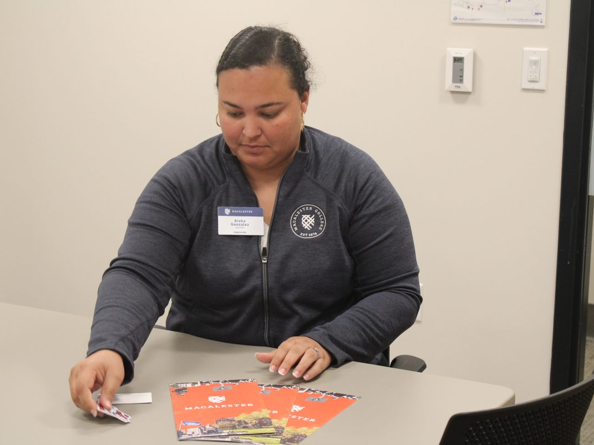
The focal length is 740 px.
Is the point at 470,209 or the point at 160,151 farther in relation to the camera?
the point at 160,151

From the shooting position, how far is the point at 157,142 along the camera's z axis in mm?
3289

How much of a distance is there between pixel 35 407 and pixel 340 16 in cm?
196

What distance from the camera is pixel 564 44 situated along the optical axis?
2473 millimetres

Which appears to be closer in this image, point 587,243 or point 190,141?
point 587,243

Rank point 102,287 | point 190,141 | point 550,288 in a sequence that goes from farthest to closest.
point 190,141
point 550,288
point 102,287

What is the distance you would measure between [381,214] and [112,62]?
2042 millimetres

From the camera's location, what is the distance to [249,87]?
5.34ft

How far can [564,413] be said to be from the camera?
3.13ft

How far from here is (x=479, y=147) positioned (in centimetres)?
266

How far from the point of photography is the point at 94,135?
136 inches

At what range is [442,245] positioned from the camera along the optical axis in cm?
278

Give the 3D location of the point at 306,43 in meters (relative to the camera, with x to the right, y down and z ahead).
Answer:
(0.04, -0.70, 2.90)

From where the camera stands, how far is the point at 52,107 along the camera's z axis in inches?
139

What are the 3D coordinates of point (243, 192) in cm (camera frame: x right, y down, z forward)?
(-13, -7, 174)

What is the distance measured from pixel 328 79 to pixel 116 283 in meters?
1.55

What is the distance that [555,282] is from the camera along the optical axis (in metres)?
2.61

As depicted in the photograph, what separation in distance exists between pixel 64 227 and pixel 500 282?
210 cm

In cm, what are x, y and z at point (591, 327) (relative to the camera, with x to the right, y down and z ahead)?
(109, 39, 273)

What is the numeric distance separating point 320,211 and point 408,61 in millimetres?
1200

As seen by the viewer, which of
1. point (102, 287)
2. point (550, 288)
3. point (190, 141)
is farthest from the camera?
point (190, 141)

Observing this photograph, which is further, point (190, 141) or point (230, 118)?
point (190, 141)

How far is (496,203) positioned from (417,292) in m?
1.07
